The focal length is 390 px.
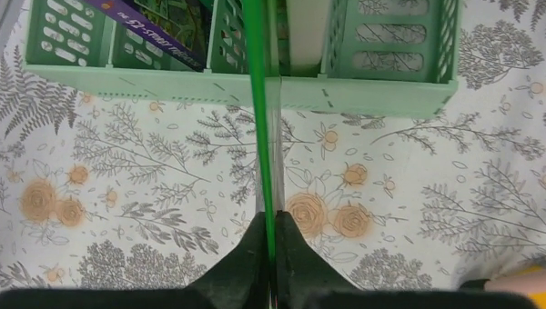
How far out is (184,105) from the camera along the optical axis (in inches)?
14.90

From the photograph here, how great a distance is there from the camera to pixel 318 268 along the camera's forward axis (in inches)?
3.50

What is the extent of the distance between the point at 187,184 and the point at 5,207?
0.213 meters

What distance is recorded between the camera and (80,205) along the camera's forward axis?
1.297 feet

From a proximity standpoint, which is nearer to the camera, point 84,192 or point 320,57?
point 320,57

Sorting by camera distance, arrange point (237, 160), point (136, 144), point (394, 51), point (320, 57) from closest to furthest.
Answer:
point (320, 57) < point (394, 51) < point (237, 160) < point (136, 144)

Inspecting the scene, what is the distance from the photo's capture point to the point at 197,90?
1.052 feet

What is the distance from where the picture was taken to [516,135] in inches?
12.08

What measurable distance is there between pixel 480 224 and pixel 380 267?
8.5 cm

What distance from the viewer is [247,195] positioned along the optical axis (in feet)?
1.163

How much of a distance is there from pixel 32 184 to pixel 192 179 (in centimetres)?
18.4

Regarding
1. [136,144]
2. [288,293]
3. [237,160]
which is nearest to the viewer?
[288,293]

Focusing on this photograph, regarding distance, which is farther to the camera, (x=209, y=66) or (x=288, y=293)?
(x=209, y=66)

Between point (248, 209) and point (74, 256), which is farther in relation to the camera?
point (74, 256)

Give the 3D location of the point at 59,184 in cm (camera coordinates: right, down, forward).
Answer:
(-22.0, 3.1, 40.4)

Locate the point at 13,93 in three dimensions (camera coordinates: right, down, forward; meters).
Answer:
(-0.283, -0.067, 0.430)

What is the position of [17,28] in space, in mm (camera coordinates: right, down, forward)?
(-281, -138, 437)

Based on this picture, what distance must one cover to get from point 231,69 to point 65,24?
0.166m

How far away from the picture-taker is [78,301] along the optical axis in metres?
0.033

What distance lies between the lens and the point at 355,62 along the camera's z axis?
0.341 m

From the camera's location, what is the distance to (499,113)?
0.312 meters

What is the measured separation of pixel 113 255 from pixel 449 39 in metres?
0.347

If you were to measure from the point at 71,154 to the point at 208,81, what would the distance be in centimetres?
20.8
